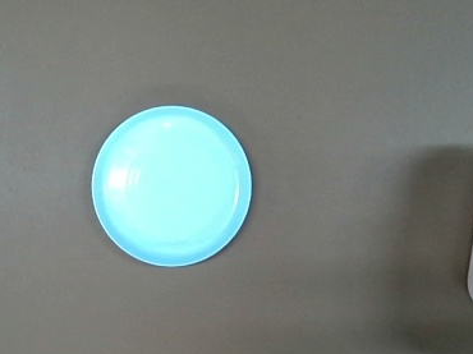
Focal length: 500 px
Not the length, the width: how wide is the light blue plate? Answer: Somewhere near 0.185 m.
In this picture, how far from the camera is the light blue plate? Answer: About 0.589 m from the camera.
